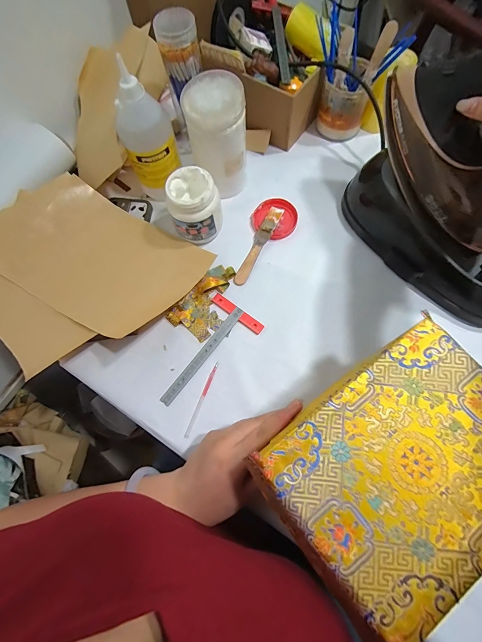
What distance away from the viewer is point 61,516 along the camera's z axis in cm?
25.7

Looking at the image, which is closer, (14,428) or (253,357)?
(253,357)

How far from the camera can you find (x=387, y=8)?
119.5 centimetres

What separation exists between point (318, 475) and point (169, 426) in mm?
245

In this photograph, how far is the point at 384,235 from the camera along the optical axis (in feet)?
1.559

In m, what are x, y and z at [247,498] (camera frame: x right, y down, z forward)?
(0.007, 0.186, 0.328)

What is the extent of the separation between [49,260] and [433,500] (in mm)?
541

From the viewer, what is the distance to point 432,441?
0.233 meters

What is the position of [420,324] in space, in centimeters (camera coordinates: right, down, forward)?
(15.1, 0.3, 26.4)

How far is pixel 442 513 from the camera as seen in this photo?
0.218 m

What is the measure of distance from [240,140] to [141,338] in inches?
12.64

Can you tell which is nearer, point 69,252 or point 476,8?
point 69,252

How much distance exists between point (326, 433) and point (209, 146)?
397 millimetres

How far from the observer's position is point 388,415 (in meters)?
0.241

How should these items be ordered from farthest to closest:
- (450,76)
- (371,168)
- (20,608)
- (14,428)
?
(14,428)
(371,168)
(450,76)
(20,608)

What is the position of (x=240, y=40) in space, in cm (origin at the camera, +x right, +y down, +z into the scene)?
(-0.1, -46.2, 51.5)

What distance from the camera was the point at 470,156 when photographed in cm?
35.8

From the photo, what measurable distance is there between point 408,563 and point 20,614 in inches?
9.49

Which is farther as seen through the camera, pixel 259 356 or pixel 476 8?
pixel 476 8

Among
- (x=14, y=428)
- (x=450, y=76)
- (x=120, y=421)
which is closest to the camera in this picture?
(x=450, y=76)

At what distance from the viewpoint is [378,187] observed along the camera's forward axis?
458 millimetres

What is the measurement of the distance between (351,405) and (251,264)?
0.969 ft

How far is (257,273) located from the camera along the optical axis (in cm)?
48.5
